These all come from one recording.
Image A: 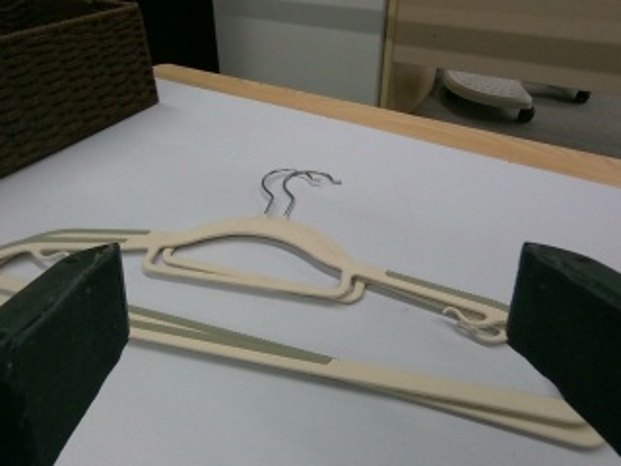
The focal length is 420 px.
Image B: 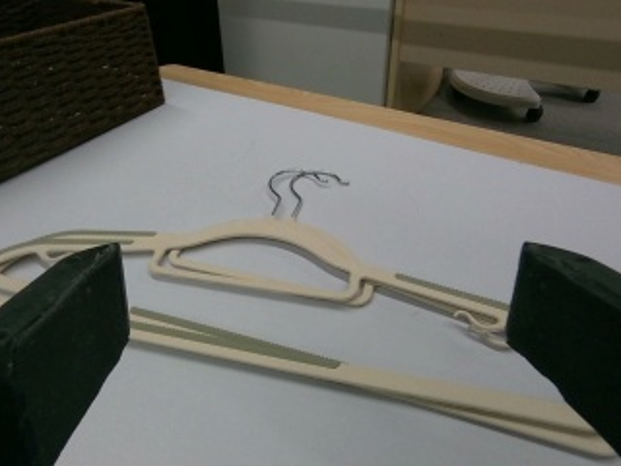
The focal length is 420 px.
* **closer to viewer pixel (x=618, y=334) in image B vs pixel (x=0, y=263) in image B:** pixel (x=618, y=334) in image B
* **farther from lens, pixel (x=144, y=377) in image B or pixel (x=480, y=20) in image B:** pixel (x=480, y=20) in image B
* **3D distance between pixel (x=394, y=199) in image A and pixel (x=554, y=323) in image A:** 11.6 inches
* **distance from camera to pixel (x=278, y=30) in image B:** 63.5 inches
